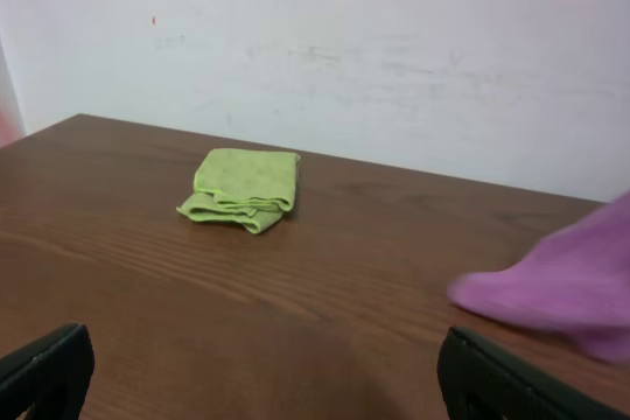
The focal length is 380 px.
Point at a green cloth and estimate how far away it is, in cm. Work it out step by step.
Position in the image: (245, 179)
Endpoints: (194, 181), (295, 196)
Apparent size = √((295 − 194)² + (196 − 181)²) = 102 px
Actual size ≈ 11.8 cm
Depth = focal length × actual size / apparent size = 380 × 11.8 / 102 = 44.0 cm
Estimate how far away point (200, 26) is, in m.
0.61
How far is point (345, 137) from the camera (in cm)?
62.4
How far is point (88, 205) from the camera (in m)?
0.45
